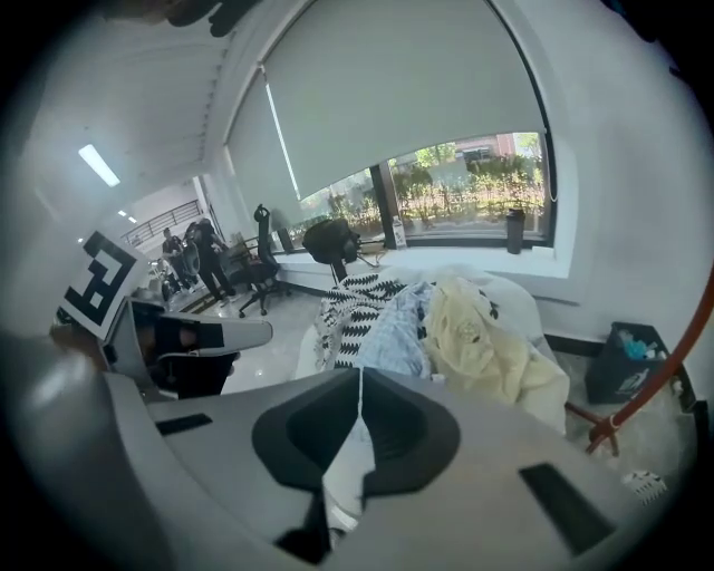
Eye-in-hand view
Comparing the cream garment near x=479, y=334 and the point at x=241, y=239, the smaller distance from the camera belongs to the cream garment near x=479, y=334.
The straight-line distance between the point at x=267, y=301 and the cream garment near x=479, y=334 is 6.9 ft.
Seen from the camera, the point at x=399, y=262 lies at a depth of 2.9 ft.
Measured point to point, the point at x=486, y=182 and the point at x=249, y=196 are 9.1 ft apart.
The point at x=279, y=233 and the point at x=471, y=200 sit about 7.0 ft from each other.
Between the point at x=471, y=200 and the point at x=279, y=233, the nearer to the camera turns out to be the point at x=471, y=200.
